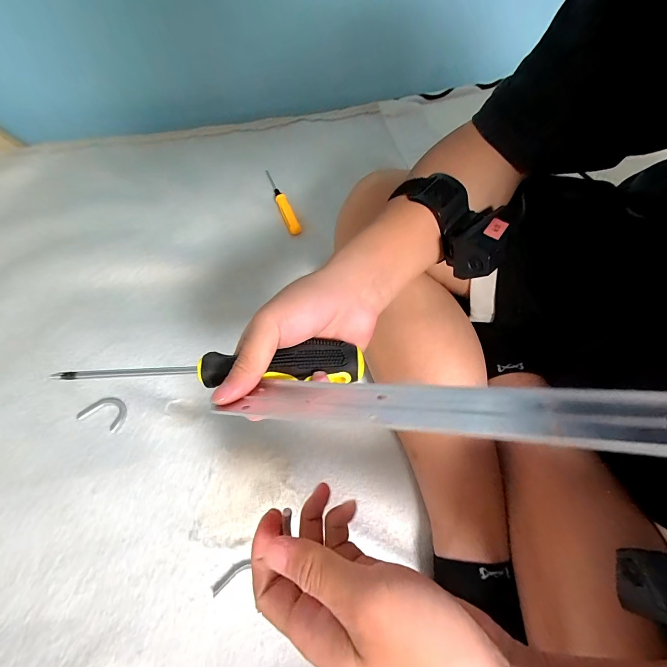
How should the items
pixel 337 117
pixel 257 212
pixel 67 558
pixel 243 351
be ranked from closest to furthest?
pixel 243 351 → pixel 67 558 → pixel 257 212 → pixel 337 117

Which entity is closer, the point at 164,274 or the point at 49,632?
the point at 49,632

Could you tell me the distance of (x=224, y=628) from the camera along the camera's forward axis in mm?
272

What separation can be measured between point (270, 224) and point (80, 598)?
0.445m

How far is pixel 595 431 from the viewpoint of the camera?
126 millimetres

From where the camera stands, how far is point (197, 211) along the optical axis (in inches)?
18.69

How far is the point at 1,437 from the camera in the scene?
1.106ft

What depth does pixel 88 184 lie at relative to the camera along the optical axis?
1.577 feet

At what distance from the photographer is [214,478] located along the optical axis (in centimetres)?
32.4

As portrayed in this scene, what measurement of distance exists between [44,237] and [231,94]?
1.068ft

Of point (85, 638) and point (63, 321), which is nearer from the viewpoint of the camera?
point (85, 638)

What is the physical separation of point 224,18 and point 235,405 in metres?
0.351

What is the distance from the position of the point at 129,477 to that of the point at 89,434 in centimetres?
6.5

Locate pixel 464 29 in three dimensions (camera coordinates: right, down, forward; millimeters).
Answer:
(195, -451, 495)

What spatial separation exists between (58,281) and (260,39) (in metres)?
0.379

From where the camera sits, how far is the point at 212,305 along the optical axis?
41.9 cm

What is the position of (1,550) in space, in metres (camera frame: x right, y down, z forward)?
(-0.293, 0.192, 0.295)

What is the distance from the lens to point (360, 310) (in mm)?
227

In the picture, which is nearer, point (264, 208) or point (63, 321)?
point (63, 321)

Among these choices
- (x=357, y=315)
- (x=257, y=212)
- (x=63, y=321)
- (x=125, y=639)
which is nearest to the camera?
(x=357, y=315)

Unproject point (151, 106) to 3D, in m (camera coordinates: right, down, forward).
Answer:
(-0.253, -0.316, 0.463)

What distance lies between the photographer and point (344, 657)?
135mm
